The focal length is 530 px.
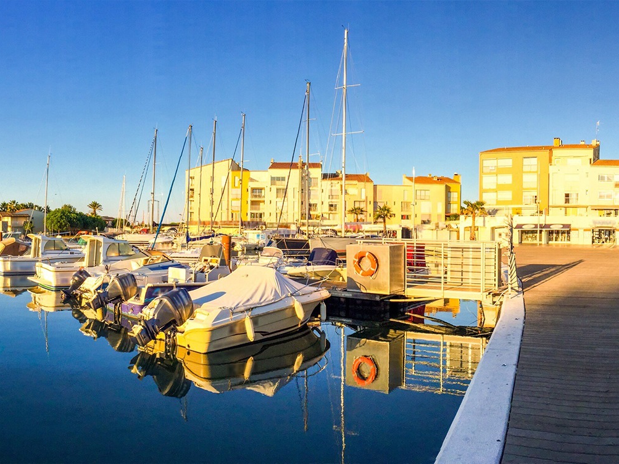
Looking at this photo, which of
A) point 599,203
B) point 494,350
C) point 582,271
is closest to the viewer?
point 494,350

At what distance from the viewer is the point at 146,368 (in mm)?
12551

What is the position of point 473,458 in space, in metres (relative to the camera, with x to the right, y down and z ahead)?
(1.49, 2.07, 4.87)

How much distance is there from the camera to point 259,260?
83.6 feet

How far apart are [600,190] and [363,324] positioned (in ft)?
213

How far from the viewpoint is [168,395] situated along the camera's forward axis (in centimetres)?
1053

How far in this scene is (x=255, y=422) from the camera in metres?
9.08

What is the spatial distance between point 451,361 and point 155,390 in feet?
22.6

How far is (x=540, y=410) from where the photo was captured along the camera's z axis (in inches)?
237

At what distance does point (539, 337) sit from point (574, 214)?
6937 centimetres

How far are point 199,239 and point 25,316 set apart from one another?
20138 millimetres

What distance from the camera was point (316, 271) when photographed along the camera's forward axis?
2237cm

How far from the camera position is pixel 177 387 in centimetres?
1107

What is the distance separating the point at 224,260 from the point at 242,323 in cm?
780

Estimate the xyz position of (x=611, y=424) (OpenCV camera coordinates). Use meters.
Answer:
(3.15, 2.01, 5.61)

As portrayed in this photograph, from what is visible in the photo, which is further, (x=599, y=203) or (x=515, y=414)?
(x=599, y=203)

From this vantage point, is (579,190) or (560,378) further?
(579,190)

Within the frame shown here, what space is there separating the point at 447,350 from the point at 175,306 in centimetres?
713

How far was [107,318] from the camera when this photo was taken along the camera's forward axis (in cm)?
1827

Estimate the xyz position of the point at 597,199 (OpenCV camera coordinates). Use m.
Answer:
(37.87, -4.26, 70.84)

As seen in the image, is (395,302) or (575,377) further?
(395,302)

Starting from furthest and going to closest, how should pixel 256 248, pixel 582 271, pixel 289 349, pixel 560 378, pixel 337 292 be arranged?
pixel 256 248
pixel 582 271
pixel 337 292
pixel 289 349
pixel 560 378

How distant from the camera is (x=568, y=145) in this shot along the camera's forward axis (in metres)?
77.1
